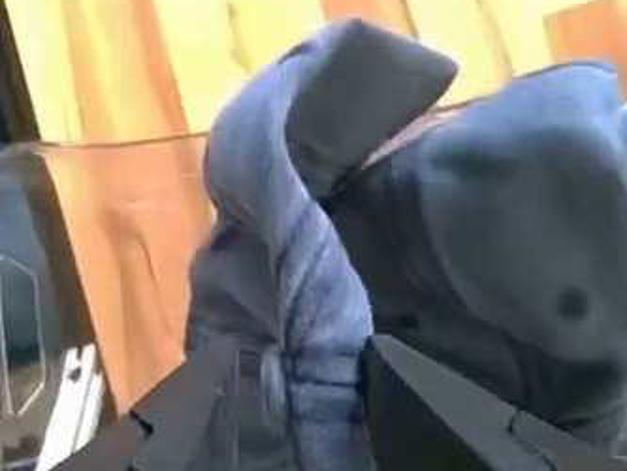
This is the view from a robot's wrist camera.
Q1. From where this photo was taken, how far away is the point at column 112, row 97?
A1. That's 35.2 cm.

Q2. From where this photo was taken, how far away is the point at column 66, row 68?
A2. That's 35.7 cm.

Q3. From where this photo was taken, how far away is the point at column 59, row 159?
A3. That's 36.0 cm.

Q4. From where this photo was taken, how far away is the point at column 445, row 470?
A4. That's 7.4 cm.

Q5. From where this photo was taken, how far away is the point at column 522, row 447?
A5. That's 6.8 cm.

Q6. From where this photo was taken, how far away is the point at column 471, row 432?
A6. That's 7.1 cm.

